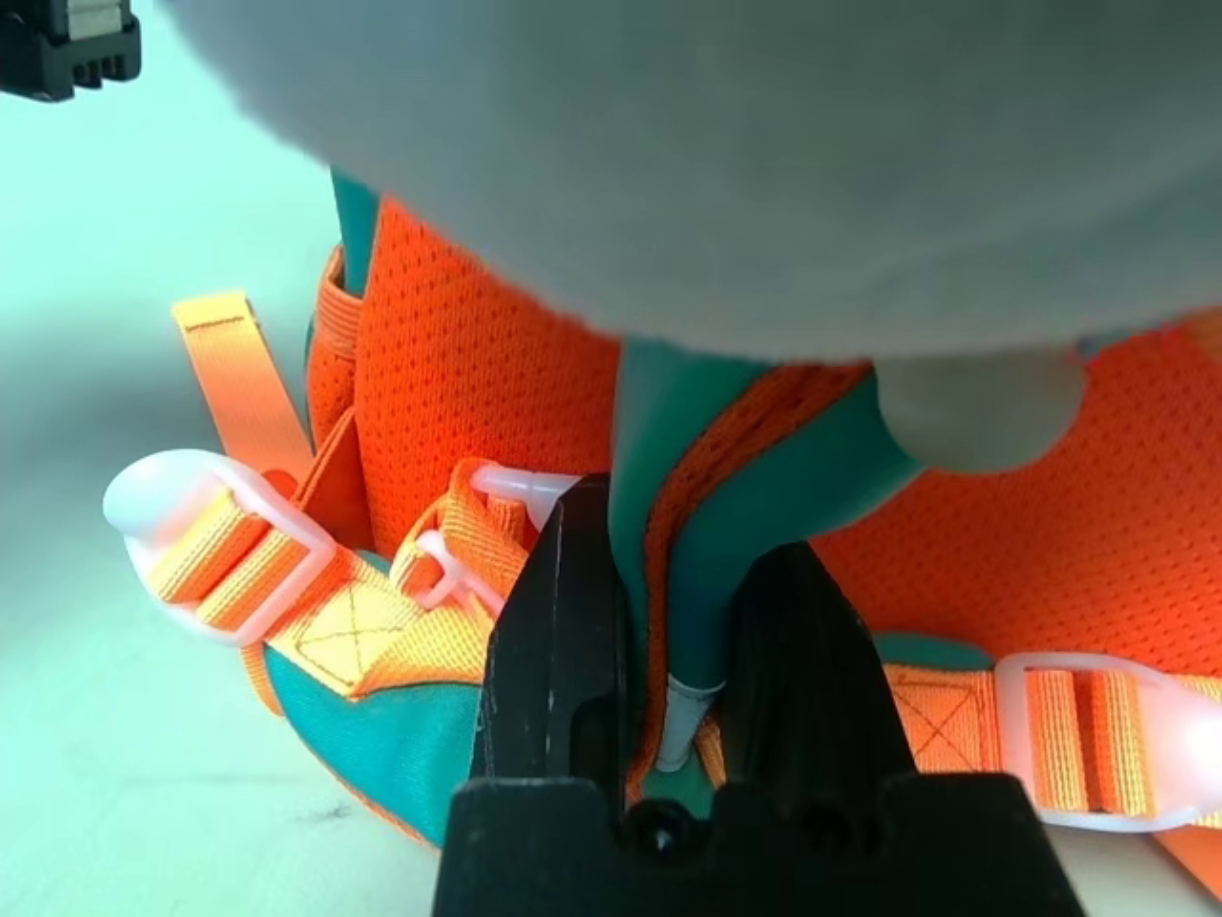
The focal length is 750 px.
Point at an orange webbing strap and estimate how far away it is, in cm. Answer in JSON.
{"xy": [256, 421], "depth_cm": 25.8}
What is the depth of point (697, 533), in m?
0.089
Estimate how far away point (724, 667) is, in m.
0.101
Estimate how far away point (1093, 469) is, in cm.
12.2
